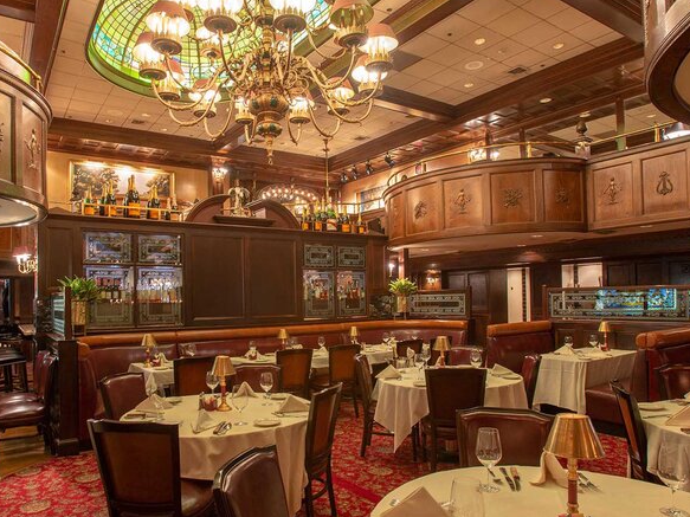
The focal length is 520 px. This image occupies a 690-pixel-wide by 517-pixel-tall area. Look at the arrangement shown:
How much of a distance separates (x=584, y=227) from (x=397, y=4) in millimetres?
4900

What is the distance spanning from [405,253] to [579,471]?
9.47m

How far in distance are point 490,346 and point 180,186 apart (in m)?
10.7

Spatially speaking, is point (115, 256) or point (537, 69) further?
point (537, 69)

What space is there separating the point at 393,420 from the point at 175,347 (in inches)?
129

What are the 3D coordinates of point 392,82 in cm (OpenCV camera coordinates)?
(92, -349, 1037)

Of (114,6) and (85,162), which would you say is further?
(85,162)

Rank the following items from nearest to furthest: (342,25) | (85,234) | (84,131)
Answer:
(342,25) < (85,234) < (84,131)

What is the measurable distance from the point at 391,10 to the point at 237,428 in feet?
22.6

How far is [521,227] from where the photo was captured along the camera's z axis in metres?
9.22

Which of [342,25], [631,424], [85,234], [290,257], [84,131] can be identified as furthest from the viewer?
[84,131]

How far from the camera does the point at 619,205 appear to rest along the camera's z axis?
350 inches

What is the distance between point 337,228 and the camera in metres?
10.2

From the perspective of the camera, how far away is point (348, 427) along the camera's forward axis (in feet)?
20.7

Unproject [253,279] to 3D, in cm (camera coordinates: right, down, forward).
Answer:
(-151, 35, 855)

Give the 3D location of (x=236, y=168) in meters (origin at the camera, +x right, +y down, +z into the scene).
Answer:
(-3.21, -2.64, 15.09)

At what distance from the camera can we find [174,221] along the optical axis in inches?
308

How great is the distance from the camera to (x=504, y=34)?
876cm

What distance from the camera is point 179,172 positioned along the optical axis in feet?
48.5

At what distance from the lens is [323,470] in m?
3.72

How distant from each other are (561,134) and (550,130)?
0.90 m

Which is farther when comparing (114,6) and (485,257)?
(485,257)

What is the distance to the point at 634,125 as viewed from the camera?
13.4 meters
